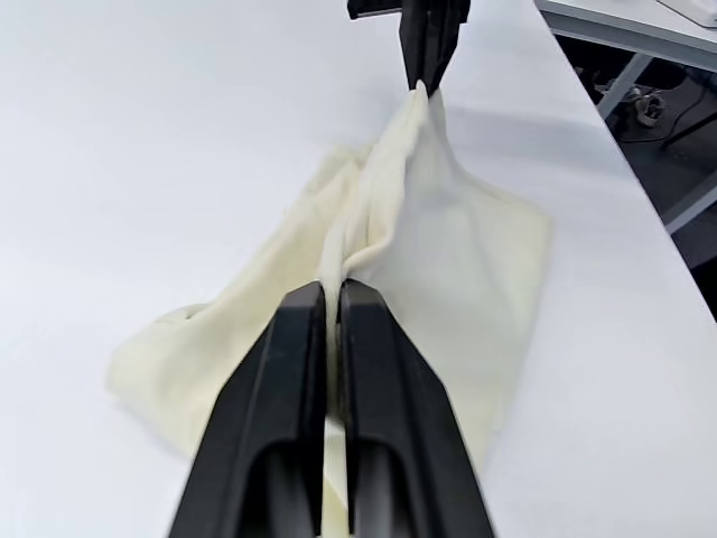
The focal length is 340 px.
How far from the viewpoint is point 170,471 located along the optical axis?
0.494 feet

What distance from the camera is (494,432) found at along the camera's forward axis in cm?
17.4

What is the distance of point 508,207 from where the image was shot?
0.262 metres

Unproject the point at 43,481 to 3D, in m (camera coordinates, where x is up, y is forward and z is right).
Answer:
(-0.085, 0.144, -0.136)

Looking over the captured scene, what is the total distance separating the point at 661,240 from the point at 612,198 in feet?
0.167

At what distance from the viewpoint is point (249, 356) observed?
67 mm

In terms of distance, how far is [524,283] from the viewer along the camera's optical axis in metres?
0.220

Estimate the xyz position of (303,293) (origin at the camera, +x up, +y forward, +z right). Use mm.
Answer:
(-2, 84, -14)

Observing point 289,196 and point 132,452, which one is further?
point 289,196

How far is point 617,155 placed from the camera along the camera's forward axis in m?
0.337

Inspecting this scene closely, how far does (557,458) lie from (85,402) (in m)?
0.233

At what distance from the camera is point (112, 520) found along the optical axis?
0.457 feet

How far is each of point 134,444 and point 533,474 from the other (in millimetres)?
189

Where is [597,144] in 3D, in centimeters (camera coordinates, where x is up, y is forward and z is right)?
(14.3, 34.6, 24.4)

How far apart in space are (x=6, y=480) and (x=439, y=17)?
333 mm

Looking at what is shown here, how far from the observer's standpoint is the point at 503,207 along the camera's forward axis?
0.261 m

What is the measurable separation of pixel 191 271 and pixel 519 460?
8.29 inches

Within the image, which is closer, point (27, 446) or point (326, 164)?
point (27, 446)

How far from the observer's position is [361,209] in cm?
11.5

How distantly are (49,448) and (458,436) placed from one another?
188 mm

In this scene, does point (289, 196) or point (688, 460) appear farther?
point (289, 196)
